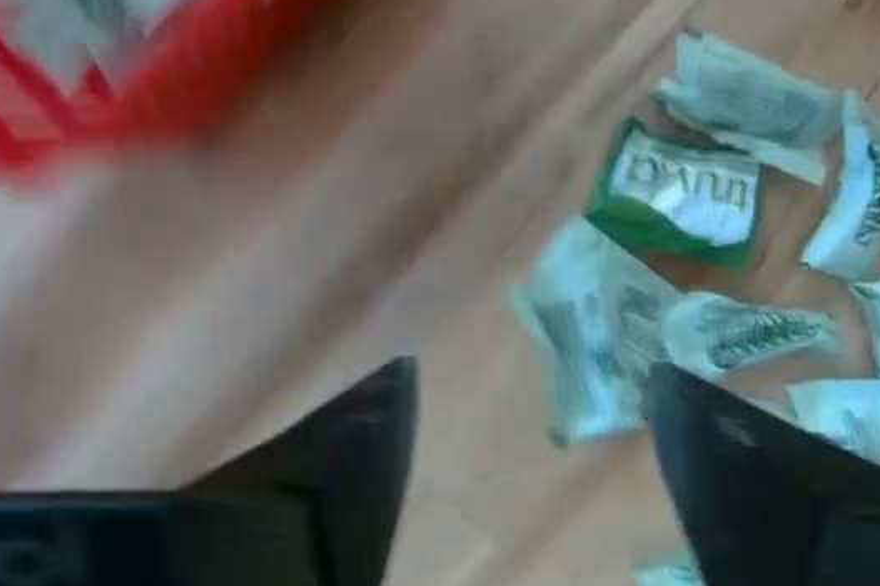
1. How does the arm need to move the fingertips, in the gripper frame, to reach the red basket at (25, 126) (centimetres)? Format: JSON Use signs: + is left and up and forward.
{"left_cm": 11.9, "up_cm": 5.0, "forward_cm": 3.4}
2. gripper-frame offset to the pale packet at (763, 109) (centimetres)? Format: JSON Use signs: + is left and up and forward.
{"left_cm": -7.7, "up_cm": 5.3, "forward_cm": 8.6}
